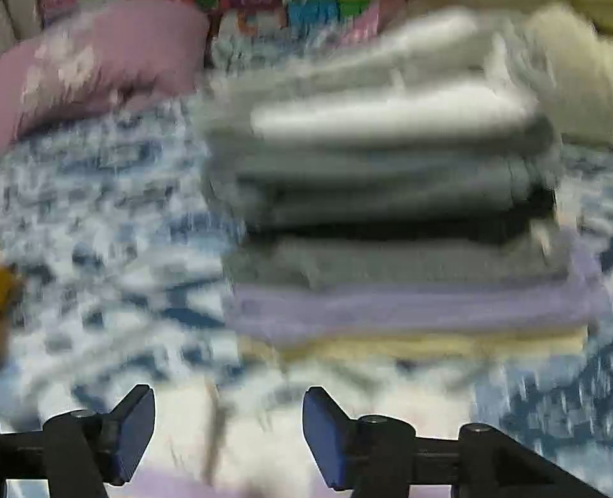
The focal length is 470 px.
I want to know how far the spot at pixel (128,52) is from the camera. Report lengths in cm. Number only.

98.4

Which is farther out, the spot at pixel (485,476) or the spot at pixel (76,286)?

spot at pixel (76,286)

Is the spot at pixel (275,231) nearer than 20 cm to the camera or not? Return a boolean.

false

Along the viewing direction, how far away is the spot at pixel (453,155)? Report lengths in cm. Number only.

27.6

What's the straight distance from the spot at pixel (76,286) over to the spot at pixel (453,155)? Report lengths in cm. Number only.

37.6

